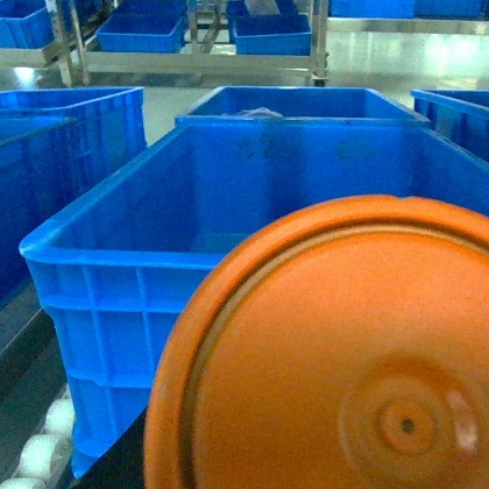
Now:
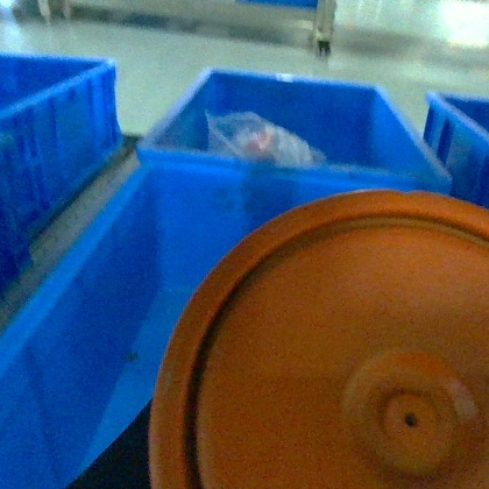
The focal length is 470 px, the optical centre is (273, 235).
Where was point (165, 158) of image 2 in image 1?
[198, 120]
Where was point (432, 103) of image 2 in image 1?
[416, 94]
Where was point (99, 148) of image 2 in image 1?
[133, 157]
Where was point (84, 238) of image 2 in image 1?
[148, 149]
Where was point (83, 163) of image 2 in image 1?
[121, 166]
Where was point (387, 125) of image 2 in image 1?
[378, 111]
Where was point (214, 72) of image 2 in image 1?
[226, 88]
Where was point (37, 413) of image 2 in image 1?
[130, 240]
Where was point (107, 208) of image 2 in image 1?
[160, 140]
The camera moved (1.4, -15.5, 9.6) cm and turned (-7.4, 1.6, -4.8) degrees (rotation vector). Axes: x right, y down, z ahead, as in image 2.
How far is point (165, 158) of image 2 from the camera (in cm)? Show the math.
Same point in image 1: (198, 120)
Lens distortion: small
With the camera's turn undone = (198, 120) rotated by (7.4, -1.6, 4.8) degrees = (194, 46)
Parallax in y = 46 - 158 = -112 px
Pixels from centre = 46 - 235 = -189 px
Depth = (focal length * move down - pixels from centre * move ahead) / parallax = (470 * (-15.5) - (-189) * 9.6) / (-112) = (-7285 - (-1814.4)) / (-112) = -5470.6 / (-112) = 48.8 cm
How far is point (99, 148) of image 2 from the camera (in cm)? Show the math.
Same point in image 1: (133, 157)
Lens distortion: small
With the camera's turn undone = (133, 157) rotated by (7.4, -1.6, 4.8) degrees = (124, 79)
Parallax in y = 79 - 148 = -69 px
Pixels from centre = 79 - 235 = -156 px
Depth = (focal length * move down - pixels from centre * move ahead) / parallax = (470 * (-15.5) - (-156) * 9.6) / (-69) = (-7285 - (-1497.6)) / (-69) = -5787.4 / (-69) = 83.9 cm
